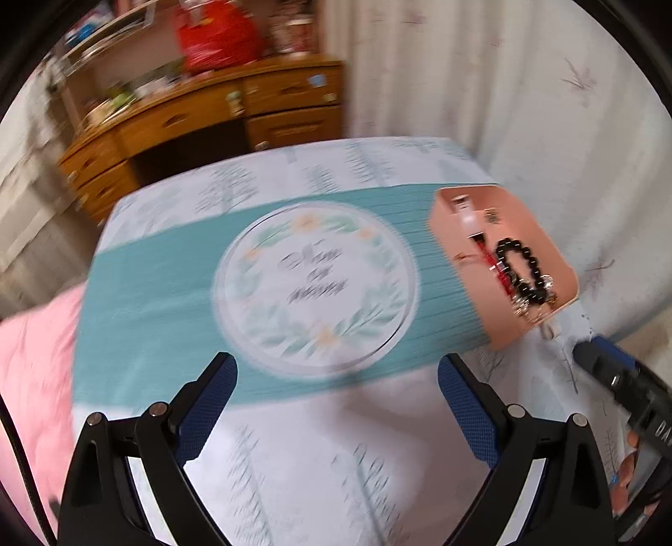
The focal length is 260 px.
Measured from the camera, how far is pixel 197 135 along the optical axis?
2.316 feet

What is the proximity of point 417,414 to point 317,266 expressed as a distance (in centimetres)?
16.5

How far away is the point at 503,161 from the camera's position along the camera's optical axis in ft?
1.044

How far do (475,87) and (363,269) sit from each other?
418 millimetres

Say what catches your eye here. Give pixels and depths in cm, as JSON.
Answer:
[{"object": "tray", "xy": [504, 323], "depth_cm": 18.8}, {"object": "desk", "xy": [336, 453], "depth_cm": 16.6}]

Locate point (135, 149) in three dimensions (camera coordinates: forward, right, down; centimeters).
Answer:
(63.1, -72.4, -49.2)

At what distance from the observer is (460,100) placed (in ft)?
1.206

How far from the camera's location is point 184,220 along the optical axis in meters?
0.295

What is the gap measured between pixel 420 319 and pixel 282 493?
7.50 inches

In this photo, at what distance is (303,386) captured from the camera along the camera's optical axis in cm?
19.5

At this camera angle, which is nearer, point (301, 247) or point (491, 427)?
point (491, 427)

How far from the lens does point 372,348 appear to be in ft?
0.694

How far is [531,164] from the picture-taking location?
0.858 feet

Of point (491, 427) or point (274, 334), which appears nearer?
point (491, 427)

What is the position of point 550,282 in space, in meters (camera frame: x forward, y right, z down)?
(0.230, 0.259, -0.003)

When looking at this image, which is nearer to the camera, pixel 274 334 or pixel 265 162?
pixel 274 334

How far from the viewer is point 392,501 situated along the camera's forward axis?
143mm

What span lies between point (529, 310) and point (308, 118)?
89.7 centimetres
